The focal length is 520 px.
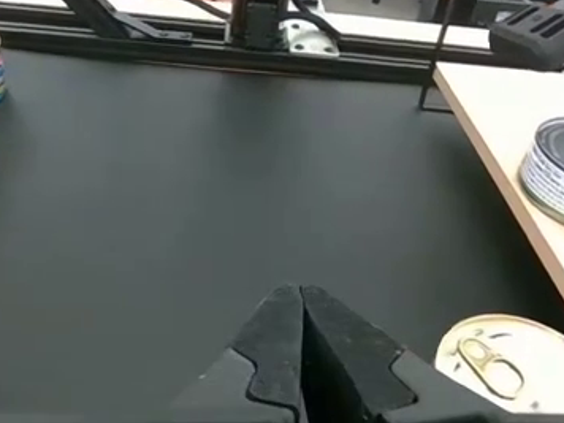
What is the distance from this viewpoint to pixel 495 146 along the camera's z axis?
1.247 feet

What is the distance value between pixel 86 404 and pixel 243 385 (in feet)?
0.665

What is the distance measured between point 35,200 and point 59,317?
0.334ft

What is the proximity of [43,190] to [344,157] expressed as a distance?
0.228 meters

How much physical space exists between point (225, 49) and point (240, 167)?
0.565 ft

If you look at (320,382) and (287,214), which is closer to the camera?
(320,382)

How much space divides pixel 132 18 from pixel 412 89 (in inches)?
11.37

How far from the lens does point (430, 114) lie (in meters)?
0.496

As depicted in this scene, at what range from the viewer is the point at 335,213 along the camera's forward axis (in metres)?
0.365

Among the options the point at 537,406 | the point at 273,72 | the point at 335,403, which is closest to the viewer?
the point at 335,403

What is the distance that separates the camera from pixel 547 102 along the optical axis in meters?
0.453

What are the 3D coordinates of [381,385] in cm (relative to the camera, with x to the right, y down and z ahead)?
(1.2, 2.2, 6.6)

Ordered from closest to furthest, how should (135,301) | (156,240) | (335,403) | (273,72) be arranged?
(335,403) → (135,301) → (156,240) → (273,72)

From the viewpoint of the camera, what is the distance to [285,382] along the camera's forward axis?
0.217ft

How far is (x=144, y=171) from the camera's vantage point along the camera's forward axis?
1.222 ft

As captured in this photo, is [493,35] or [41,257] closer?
[41,257]

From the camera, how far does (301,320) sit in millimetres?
87

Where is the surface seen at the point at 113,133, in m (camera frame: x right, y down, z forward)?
(-0.134, -0.061, 0.402)

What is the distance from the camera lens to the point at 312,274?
1.044 ft

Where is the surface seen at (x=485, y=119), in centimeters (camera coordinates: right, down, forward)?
(15.8, -7.1, 41.1)

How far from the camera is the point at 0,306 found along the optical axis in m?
0.267

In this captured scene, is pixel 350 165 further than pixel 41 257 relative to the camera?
Yes

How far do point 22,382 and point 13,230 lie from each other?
0.361ft
